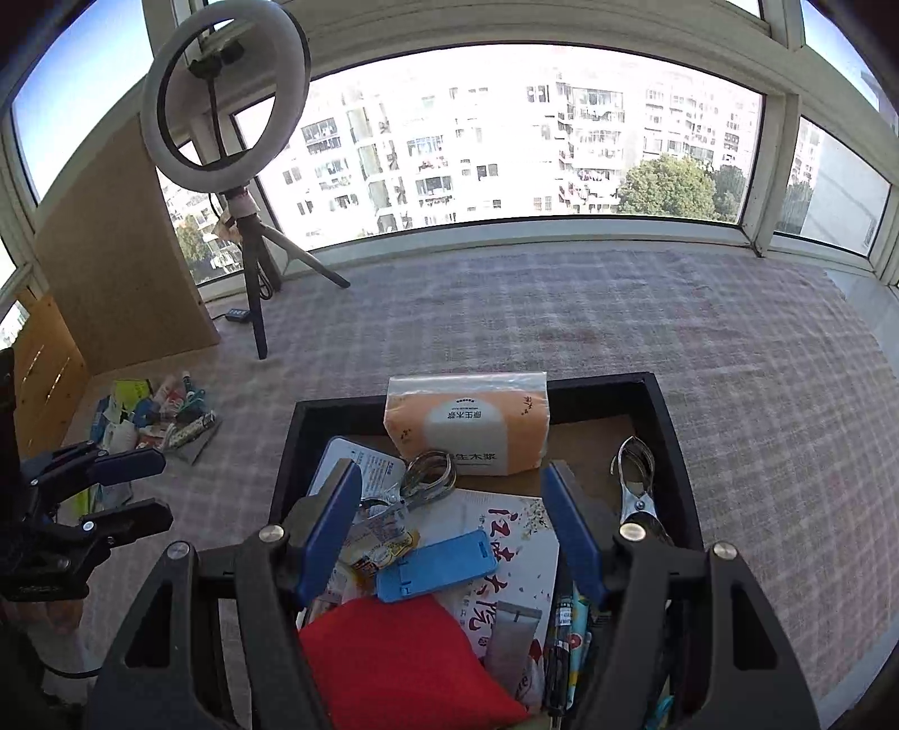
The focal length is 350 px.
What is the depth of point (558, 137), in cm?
37.9
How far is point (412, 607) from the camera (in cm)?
17.3
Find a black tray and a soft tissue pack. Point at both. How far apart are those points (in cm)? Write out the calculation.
Black tray: at (672, 444), depth: about 21.8 cm
Soft tissue pack: at (467, 430), depth: about 21.8 cm
Difference across the image: about 15.7 cm
Depth difference = 21.8 - 21.8 = 0.0 cm
Distance = sqrt(difference across the image^2 + depth difference^2) = sqrt(15.7^2 + 0.0^2) = 15.7 cm
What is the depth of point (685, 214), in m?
0.45
